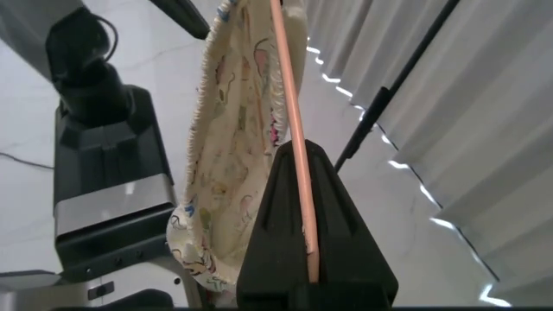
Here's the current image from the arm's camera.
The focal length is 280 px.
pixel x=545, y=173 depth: 989 mm
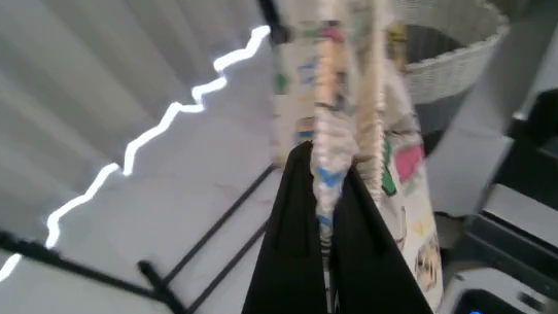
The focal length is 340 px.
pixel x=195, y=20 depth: 1418 mm
